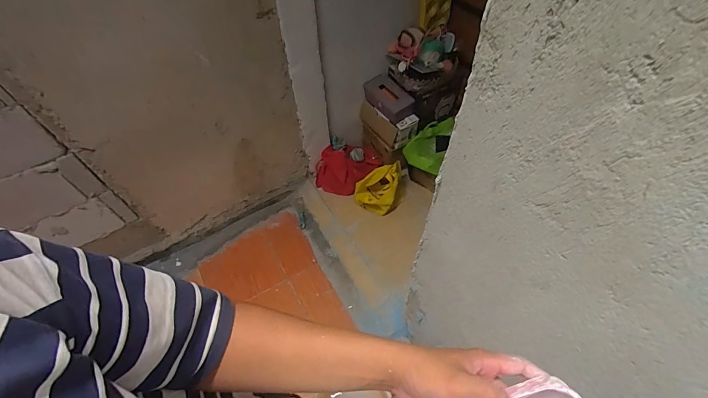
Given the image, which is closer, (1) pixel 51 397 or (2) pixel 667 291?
(1) pixel 51 397

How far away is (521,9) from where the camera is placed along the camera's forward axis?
0.39 metres

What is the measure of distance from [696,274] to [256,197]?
1.59 m

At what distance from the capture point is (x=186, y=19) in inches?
38.88

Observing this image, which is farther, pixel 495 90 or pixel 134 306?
pixel 495 90

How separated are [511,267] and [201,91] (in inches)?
47.99

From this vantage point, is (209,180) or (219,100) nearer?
(219,100)

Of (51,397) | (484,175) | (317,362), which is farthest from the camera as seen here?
(484,175)

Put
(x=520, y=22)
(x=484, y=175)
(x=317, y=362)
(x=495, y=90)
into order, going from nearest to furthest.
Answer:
1. (x=317, y=362)
2. (x=520, y=22)
3. (x=495, y=90)
4. (x=484, y=175)

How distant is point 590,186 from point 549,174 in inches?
2.08

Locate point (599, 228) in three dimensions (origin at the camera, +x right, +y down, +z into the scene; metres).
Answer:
(0.300, 0.036, 0.417)

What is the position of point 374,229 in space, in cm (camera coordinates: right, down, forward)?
(9.6, 14.0, 158.6)

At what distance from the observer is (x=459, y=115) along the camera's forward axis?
54.9 centimetres

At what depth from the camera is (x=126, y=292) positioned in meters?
0.28

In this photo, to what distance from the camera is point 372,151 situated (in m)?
1.77

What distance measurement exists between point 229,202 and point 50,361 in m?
1.52

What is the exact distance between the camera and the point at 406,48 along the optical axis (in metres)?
1.55

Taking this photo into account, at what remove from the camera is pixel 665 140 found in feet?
1.04

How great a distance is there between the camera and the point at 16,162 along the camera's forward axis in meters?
0.99

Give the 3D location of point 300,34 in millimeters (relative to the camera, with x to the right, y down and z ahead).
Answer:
(-211, -645, 1337)

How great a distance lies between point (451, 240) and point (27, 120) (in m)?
1.18

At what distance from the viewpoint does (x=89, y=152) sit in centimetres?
110.8

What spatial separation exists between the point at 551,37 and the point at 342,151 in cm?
140.0
